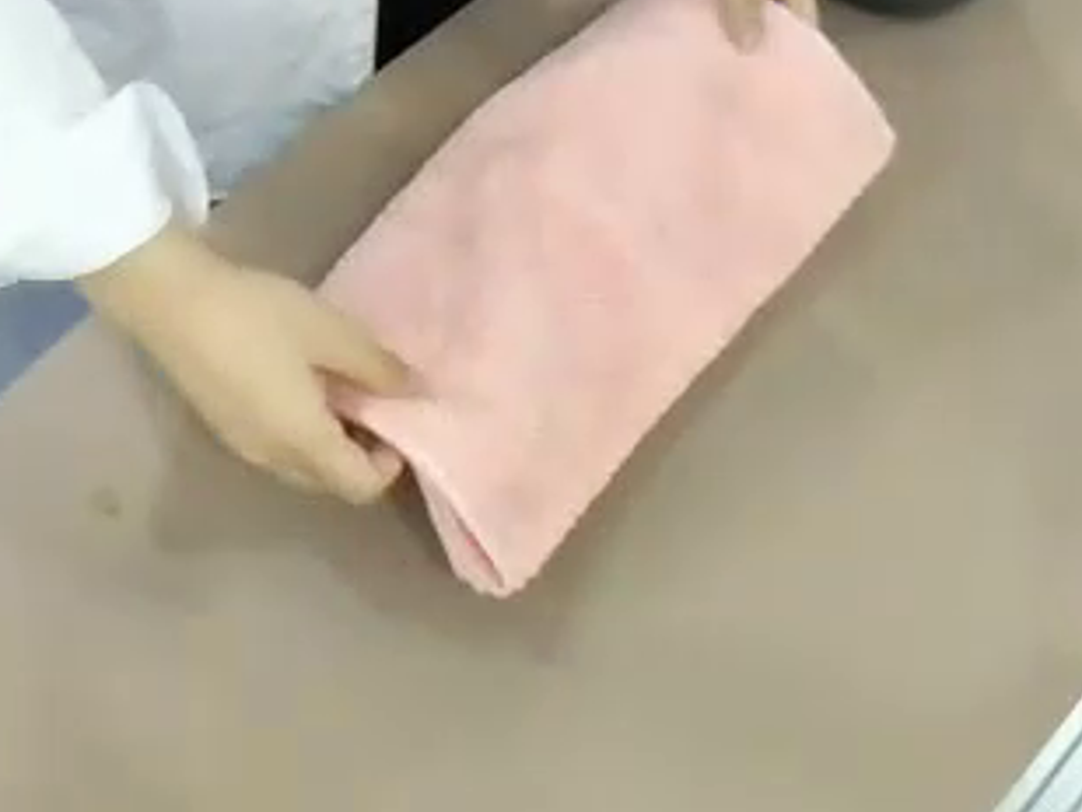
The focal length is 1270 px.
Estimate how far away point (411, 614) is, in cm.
71.4
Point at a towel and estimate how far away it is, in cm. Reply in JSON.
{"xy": [618, 260], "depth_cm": 68.0}
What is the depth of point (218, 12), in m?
0.688
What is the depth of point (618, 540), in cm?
72.2
